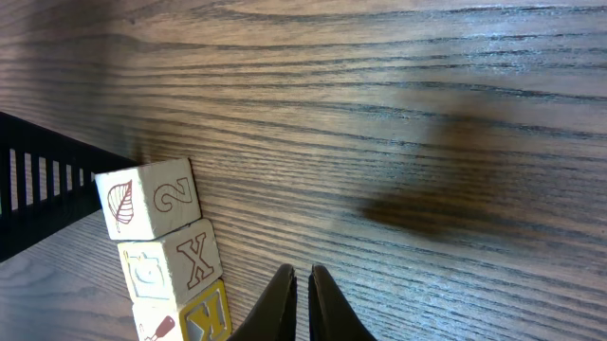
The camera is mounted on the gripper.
Q: Where along the depth axis is the surface at [601, 224], counting from the camera?
A: 86 mm
Q: Where along the depth axis is the surface at [115, 136], counting from the camera?
A: 169 mm
Q: Where along the depth axis is the surface at [45, 308], counting from the camera?
A: 246 mm
Q: Where along the depth axis is the surface at [338, 210], counting from the camera?
A: 120 mm
